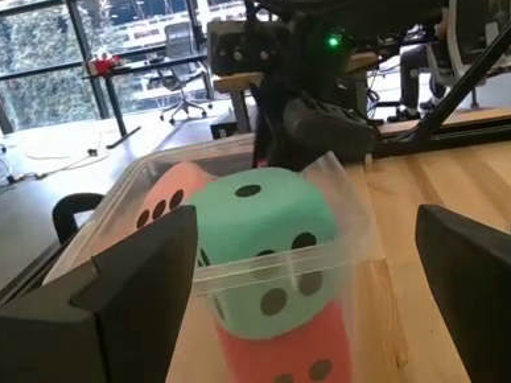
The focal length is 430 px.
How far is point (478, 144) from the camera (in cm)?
70.3
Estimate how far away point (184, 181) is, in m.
0.324
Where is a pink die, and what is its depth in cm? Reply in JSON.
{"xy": [186, 177], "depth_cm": 32.7}
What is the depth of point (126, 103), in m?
4.537
